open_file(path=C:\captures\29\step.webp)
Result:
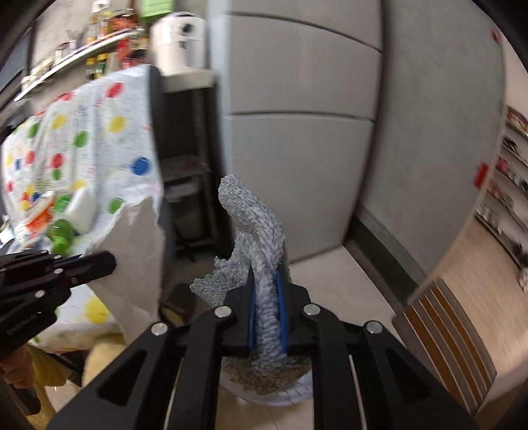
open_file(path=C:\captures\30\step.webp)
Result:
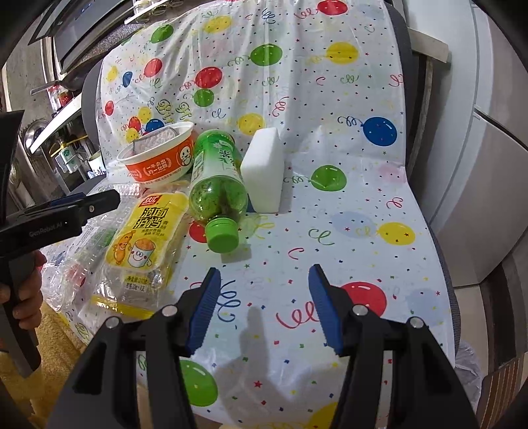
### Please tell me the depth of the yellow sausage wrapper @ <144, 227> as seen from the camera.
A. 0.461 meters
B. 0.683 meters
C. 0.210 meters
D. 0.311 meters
C

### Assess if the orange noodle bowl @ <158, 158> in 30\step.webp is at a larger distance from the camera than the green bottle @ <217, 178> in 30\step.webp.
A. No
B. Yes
B

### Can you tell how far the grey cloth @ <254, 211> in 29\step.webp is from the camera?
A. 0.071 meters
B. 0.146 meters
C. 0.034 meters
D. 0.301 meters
B

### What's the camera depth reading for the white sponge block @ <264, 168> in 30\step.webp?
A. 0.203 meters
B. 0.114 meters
A

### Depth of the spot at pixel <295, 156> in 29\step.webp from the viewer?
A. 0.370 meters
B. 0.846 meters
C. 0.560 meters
C

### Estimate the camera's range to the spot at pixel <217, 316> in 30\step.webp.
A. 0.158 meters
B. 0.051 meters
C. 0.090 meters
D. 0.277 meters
A

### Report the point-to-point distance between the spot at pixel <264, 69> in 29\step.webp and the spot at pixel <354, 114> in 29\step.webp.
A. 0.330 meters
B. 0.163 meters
A

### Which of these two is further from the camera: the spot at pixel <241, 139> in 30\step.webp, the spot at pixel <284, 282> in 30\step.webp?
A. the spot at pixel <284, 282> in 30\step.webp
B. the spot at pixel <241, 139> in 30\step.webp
B

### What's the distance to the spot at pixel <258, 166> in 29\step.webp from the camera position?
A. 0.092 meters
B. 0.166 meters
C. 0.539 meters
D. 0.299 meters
C

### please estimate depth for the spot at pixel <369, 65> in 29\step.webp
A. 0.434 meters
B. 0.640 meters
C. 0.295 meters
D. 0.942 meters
A

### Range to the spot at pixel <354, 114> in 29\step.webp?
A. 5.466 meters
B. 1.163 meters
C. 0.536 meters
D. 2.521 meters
C

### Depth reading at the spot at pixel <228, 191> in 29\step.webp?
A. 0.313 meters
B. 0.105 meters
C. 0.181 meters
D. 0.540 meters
C

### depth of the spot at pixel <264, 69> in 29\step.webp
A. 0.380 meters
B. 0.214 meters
A

